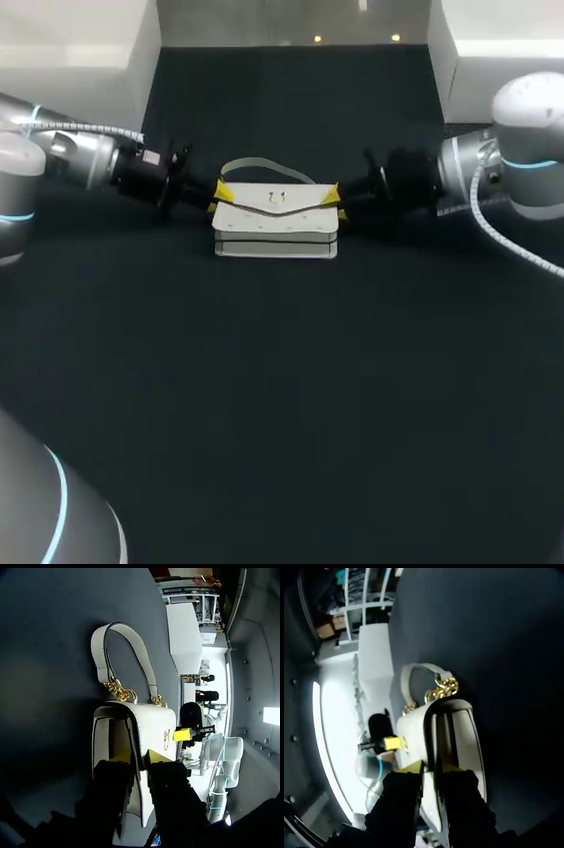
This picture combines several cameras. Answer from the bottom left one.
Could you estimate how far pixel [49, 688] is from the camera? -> 7 centimeters.
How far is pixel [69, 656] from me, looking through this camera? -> 8 centimeters.
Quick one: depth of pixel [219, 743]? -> 38 centimeters.
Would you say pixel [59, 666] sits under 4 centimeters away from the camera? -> Nope.
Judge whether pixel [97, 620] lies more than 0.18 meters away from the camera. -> Nope.
